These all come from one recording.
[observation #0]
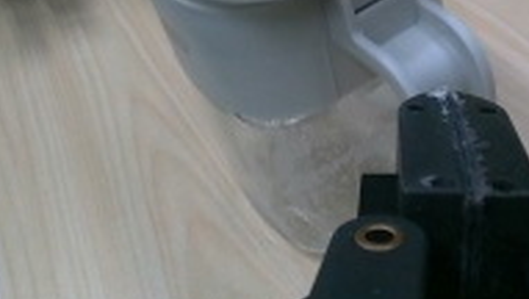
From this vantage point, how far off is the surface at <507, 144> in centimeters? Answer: Approximately 8.6 cm.
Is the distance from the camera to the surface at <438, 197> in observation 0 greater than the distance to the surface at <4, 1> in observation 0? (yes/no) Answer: No.
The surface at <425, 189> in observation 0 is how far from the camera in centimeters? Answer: Approximately 7.7 cm.
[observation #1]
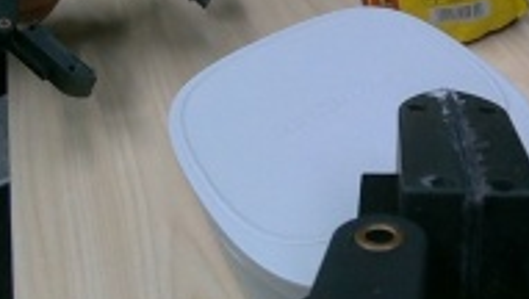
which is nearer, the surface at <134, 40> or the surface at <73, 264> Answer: The surface at <73, 264>.
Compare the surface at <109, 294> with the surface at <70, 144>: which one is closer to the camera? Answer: The surface at <109, 294>.
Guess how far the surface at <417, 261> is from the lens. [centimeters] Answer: Approximately 6.7 cm.
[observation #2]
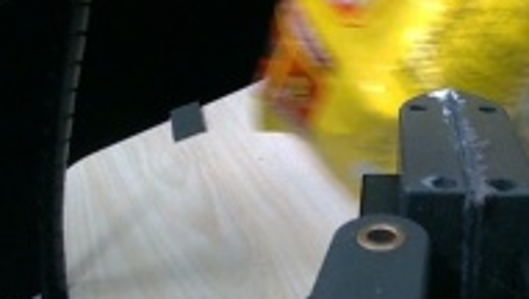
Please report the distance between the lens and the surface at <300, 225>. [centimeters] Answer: Approximately 29.1 cm.
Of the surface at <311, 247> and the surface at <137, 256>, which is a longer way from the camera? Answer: The surface at <137, 256>.
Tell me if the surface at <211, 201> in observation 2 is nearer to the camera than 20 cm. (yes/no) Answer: No.
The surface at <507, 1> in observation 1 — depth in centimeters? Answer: Approximately 31.5 cm.
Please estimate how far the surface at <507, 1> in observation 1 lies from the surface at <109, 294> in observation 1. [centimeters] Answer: Approximately 24.8 cm.
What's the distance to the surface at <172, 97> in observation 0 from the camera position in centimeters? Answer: Approximately 28.7 cm.
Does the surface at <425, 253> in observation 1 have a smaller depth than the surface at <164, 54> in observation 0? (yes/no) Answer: Yes.
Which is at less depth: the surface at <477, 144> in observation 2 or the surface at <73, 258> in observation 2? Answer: The surface at <477, 144> in observation 2.
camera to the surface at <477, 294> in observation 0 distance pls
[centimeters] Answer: Approximately 7.7 cm.
